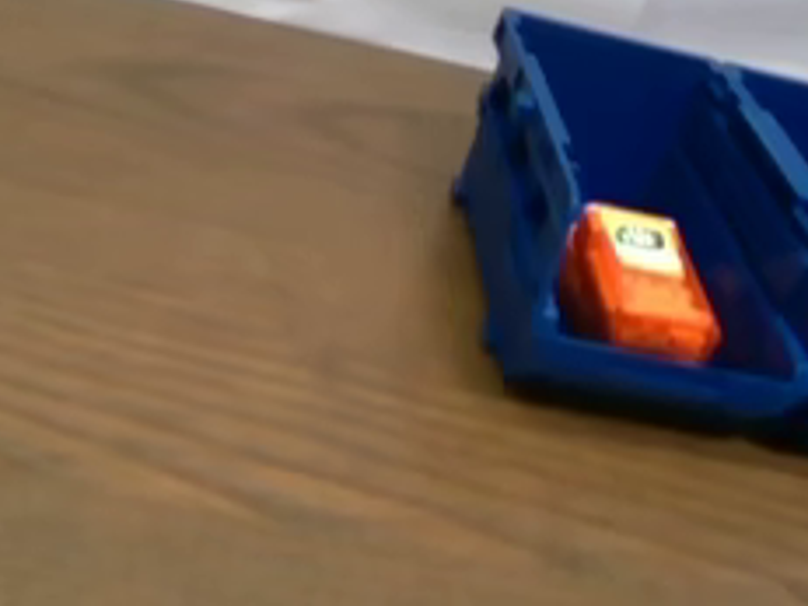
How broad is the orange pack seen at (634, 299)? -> 2in
